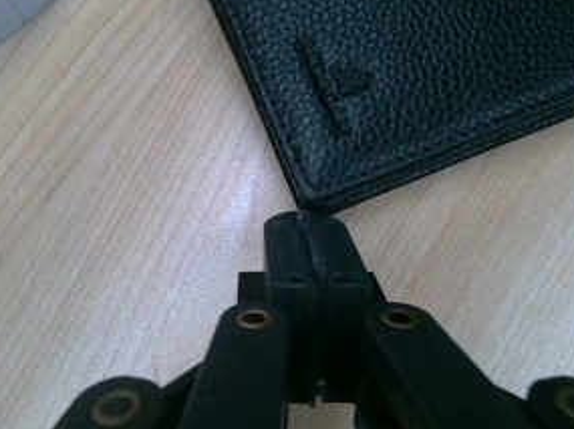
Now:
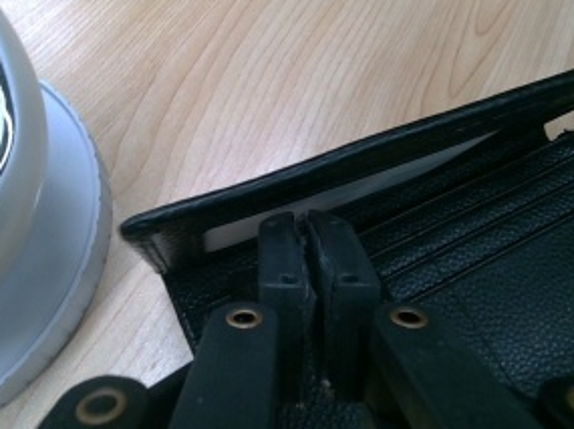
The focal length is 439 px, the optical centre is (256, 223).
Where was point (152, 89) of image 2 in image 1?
out of view
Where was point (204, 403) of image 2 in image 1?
on the gripper
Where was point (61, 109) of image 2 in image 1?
out of view
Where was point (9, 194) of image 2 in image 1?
out of view
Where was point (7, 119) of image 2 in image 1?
out of view
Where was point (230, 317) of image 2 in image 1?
on the gripper
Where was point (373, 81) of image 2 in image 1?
out of view
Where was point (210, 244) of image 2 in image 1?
out of view
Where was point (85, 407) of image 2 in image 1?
on the gripper
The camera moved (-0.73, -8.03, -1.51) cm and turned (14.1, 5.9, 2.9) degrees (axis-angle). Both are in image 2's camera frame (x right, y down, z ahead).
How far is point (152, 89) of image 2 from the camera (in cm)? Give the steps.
In image 1: out of view, so can't triangulate
Depth by eye: about 20.8 cm
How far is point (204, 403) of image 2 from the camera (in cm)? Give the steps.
In image 1: it moves with the camera, so can't triangulate
Depth by eye: about 5.5 cm
